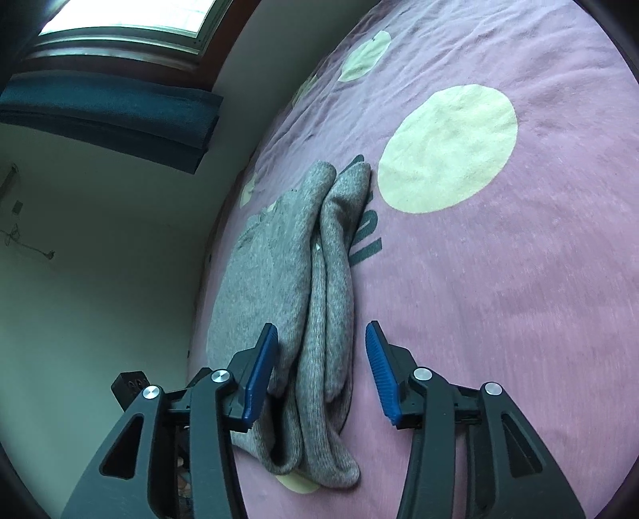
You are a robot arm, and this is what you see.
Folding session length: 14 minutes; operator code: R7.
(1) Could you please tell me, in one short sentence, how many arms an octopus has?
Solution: An octopus has eight arms.
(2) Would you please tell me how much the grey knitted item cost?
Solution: Sorry, the photo can't show that.
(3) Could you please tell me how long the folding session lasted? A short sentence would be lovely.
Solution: The folding session lasted 14 minutes.
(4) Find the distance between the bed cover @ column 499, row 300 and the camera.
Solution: The bed cover @ column 499, row 300 sits about 7.8 centimeters away.
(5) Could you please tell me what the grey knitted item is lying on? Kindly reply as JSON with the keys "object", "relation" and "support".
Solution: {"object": "grey knitted item", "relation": "on", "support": "purple fabric with pale green spots"}
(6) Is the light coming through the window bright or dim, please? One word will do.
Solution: Bright
